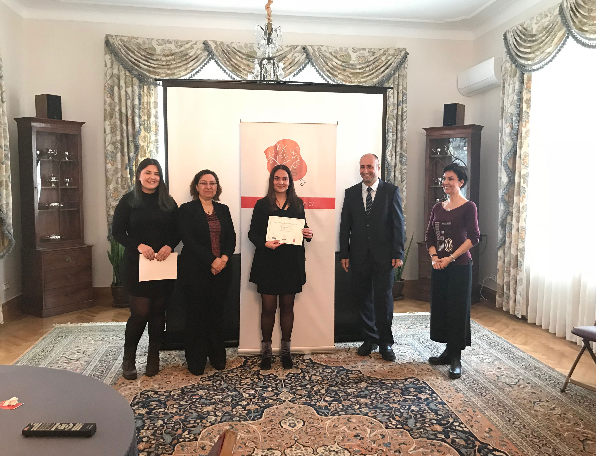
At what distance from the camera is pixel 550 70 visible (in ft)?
14.2

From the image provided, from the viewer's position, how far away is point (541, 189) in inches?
175

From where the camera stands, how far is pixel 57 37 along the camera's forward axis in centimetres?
523

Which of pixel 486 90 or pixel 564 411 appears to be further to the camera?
pixel 486 90

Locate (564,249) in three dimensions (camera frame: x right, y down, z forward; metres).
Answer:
(2.43, 0.20, 4.13)

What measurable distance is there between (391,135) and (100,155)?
3.55 metres

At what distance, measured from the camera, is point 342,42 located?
568 centimetres

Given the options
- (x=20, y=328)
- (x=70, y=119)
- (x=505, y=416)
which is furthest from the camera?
(x=70, y=119)

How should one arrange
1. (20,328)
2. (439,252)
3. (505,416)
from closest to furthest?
(505,416)
(439,252)
(20,328)

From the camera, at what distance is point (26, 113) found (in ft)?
17.1

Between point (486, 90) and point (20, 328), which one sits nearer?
point (20, 328)

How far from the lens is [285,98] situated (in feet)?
12.2

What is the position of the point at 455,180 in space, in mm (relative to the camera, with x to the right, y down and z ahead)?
(1137, -339, 3262)

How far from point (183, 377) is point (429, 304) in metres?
3.16

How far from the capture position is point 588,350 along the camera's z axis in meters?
2.99

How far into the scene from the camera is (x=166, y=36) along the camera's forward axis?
539 centimetres

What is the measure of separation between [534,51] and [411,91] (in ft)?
5.87

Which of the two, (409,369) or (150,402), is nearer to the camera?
(150,402)

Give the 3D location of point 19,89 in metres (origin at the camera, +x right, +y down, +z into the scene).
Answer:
(-3.12, -1.55, 5.06)

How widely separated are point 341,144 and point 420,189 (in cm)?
255

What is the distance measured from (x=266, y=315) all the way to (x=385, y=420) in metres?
1.19

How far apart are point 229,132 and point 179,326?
166 cm

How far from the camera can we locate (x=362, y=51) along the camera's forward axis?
563 centimetres
